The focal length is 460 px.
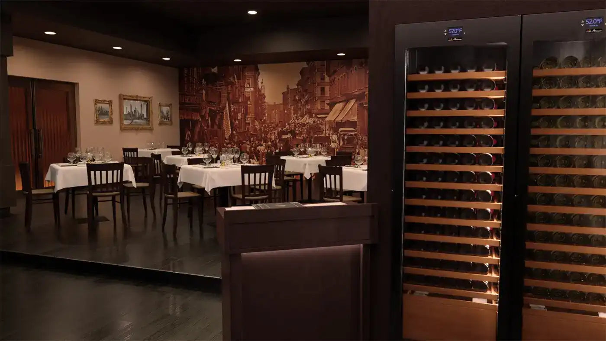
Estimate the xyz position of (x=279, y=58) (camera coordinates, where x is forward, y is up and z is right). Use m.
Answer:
(10.80, 2.64, -0.55)

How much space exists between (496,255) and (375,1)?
1742 mm

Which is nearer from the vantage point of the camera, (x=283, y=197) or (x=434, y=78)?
(x=434, y=78)

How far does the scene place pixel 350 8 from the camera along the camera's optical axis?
8625 millimetres

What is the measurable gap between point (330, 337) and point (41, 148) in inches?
349

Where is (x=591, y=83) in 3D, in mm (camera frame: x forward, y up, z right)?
(2719, 515, 1710)

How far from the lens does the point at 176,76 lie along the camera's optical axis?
12.9m

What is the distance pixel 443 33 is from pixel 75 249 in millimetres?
4410

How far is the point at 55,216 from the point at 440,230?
553 centimetres

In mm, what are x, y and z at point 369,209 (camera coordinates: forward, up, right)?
(2807, -240, 407)

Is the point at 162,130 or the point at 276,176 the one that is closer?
the point at 276,176

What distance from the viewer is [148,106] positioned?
12070mm

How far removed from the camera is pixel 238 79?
12008 mm

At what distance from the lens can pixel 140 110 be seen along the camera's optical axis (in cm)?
1182

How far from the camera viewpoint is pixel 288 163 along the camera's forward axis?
818 centimetres

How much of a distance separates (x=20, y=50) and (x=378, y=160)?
8.69m

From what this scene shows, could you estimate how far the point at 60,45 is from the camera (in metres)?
9.69

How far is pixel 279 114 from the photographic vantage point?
38.5 feet

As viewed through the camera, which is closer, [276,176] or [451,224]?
[451,224]

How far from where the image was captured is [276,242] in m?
2.58

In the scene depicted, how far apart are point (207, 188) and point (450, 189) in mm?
3595

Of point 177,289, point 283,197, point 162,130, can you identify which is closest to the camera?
point 177,289

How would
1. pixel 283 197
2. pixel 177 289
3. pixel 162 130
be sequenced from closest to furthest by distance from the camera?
1. pixel 177 289
2. pixel 283 197
3. pixel 162 130
